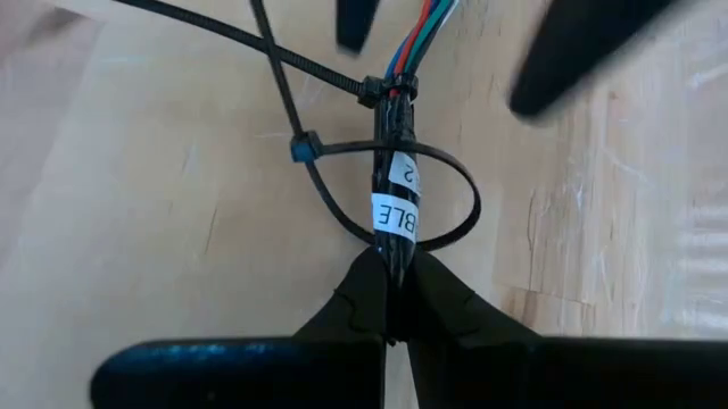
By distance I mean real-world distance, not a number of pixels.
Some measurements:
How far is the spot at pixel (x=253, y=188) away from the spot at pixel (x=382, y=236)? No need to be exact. 0.04 m
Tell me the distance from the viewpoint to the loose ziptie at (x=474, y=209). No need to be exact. 0.13 m
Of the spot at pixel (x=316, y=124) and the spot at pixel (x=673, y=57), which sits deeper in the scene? the spot at pixel (x=673, y=57)
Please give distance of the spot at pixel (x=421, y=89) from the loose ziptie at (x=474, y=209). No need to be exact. 0.05 m
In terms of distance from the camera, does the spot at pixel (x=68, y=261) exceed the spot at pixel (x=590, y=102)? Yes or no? no
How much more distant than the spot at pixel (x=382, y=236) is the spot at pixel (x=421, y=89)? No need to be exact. 0.04 m
